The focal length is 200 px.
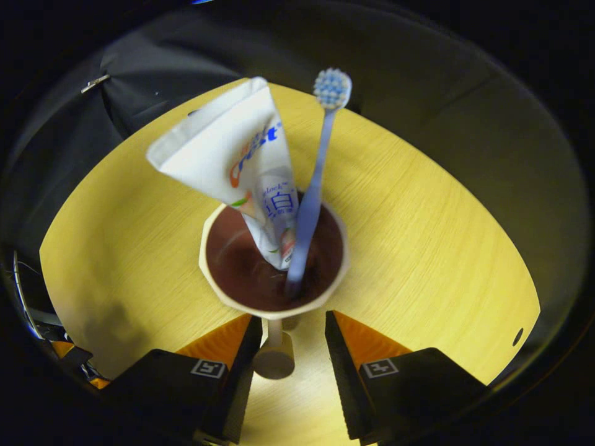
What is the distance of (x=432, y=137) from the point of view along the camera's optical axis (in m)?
0.218

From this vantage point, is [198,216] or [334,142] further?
[334,142]

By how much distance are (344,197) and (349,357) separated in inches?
7.16

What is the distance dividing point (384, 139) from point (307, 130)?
0.396 ft

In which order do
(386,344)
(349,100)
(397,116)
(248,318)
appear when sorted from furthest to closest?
1. (349,100)
2. (397,116)
3. (248,318)
4. (386,344)

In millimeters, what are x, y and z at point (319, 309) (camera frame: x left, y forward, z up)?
(-21, 172, -93)

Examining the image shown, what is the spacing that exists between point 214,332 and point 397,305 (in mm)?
172

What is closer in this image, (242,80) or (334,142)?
(334,142)

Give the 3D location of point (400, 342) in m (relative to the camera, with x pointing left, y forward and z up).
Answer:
(-0.111, 0.153, -0.143)

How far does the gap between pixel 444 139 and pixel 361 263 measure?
233 mm

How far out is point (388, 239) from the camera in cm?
20.0

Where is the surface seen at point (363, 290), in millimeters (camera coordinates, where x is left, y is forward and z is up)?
(-65, 178, -74)

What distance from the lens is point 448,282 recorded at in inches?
6.98

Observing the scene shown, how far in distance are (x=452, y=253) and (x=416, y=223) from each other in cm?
6.9

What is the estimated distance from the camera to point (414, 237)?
0.200 m

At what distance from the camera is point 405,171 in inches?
9.38

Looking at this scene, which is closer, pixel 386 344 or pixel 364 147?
pixel 386 344

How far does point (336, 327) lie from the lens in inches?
4.40

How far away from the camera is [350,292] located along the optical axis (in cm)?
17.8

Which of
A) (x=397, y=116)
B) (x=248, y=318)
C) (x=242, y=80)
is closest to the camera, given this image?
(x=248, y=318)

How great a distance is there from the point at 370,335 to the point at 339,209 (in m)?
0.151

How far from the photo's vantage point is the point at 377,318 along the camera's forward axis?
0.543ft

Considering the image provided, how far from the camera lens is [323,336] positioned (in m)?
0.160
